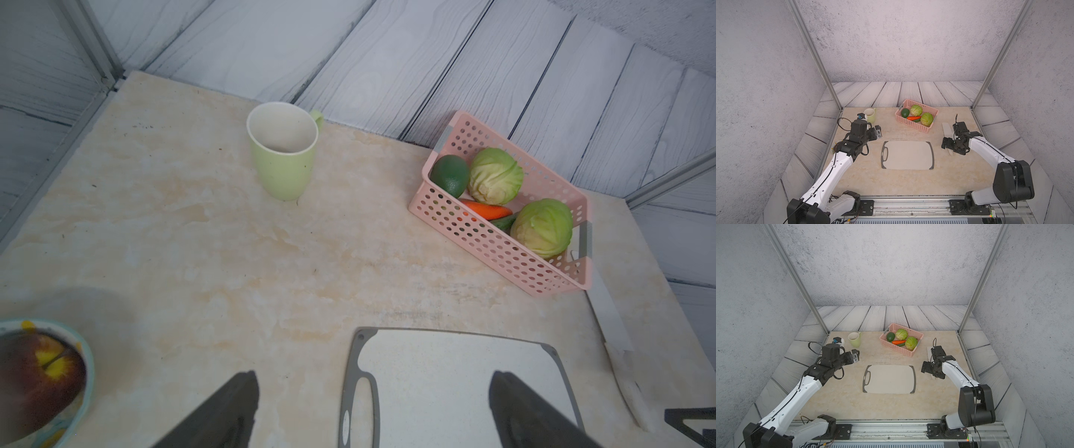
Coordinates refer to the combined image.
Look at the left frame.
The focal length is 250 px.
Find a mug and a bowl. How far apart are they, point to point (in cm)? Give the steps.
Mug: at (282, 171), depth ≈ 30.2 cm
Bowl: at (86, 361), depth ≈ 20.1 cm
Difference across the image ≈ 20.8 cm
Depth difference = 30.2 − 20.1 = 10.1 cm
Straight-line distance = √(difference across the image² + depth difference²) = √(20.8² + 10.1²) = 23.1 cm
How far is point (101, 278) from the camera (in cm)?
26.4
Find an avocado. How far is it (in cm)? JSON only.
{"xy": [450, 174], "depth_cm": 40.4}
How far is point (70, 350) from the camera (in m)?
0.201
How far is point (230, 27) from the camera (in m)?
0.363
